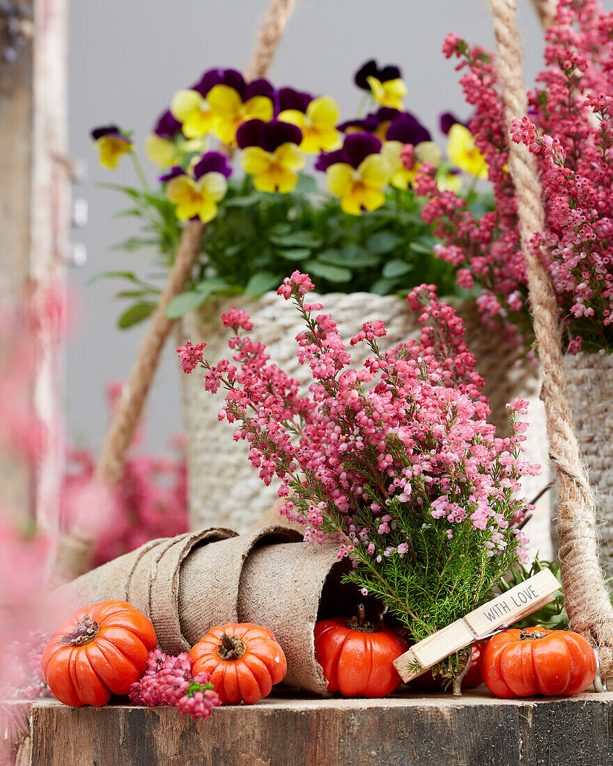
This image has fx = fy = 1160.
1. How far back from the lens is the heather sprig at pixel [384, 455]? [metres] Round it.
Close to 0.47 m.
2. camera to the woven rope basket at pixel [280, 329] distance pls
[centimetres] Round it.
Estimated at 65 cm.
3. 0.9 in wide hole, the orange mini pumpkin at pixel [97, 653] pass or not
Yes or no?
no
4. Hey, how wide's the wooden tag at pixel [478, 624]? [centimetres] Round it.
Maybe 1 cm.
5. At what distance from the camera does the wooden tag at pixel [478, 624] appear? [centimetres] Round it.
The wooden tag at pixel [478, 624] sits about 46 cm away.
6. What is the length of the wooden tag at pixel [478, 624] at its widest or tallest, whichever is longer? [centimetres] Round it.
Around 7 cm, longest side.
